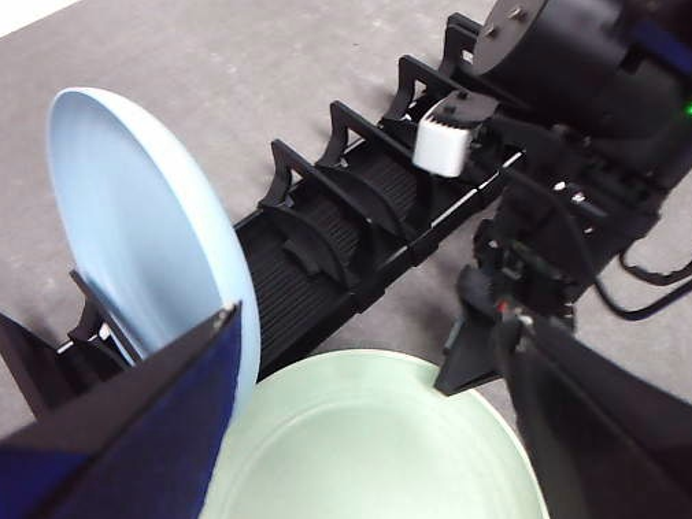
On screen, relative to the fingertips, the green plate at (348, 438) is lower.
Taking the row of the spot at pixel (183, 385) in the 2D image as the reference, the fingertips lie above it.
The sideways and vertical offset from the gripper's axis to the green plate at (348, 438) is 0.6 in to the left and 7.9 in down.
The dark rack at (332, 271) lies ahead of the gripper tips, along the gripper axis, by 10.8 in.
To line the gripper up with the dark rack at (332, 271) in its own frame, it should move 1.1 in to the left and 5.1 in down.
